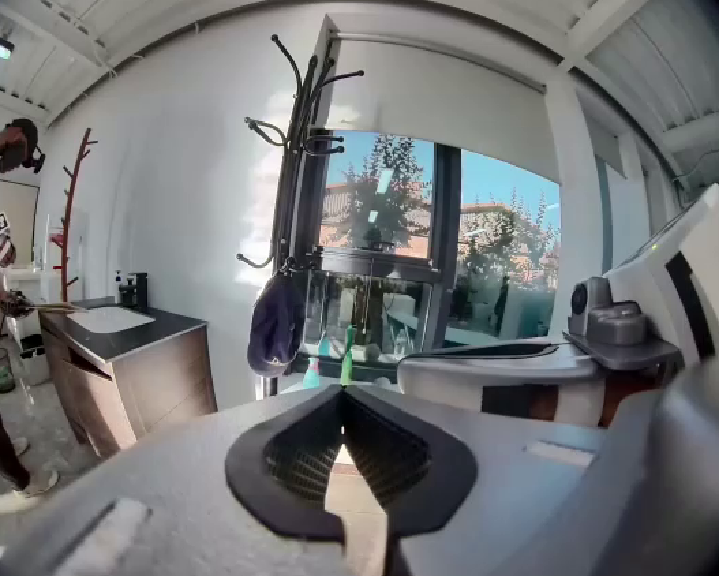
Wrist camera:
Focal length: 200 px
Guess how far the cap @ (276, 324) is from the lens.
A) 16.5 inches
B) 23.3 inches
A
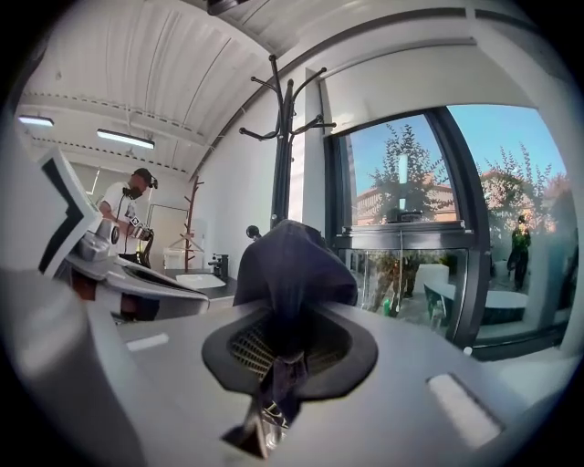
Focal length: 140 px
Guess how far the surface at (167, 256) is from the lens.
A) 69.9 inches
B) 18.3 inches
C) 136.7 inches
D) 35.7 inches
A
